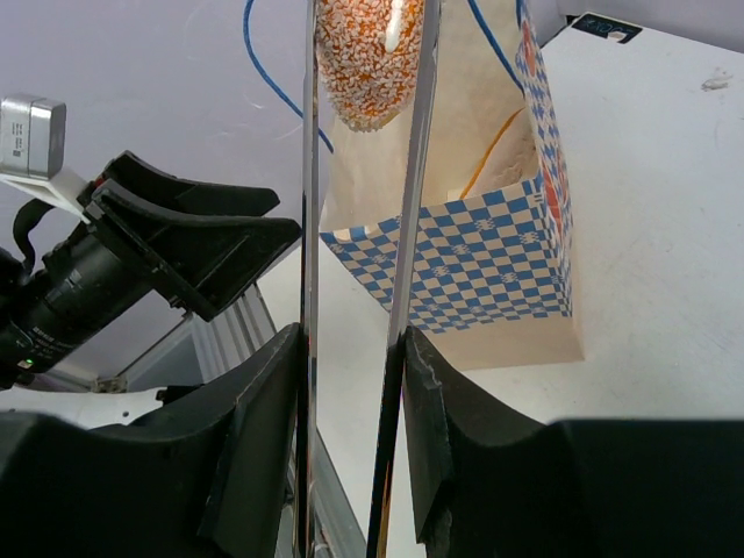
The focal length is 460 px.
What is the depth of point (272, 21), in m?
0.584
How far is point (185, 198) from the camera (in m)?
0.359
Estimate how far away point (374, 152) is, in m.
0.401
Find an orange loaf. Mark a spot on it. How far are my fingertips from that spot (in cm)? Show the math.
Where the fingertips would meet: pixel (352, 336), depth: about 14.9 cm
Orange loaf: pixel (367, 80), depth: about 15.1 cm
Forward = object depth - fingertip depth = 15.1 - 14.9 = 0.2 cm
Right of the fingertips: about 0.5 cm
Down from the fingertips: about -8.5 cm
Distance = sqrt(forward^2 + right^2 + down^2) = sqrt(0.2^2 + 0.5^2 + (-8.5)^2) = 8.5 cm
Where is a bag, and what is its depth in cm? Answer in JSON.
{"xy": [492, 291], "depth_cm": 36.4}
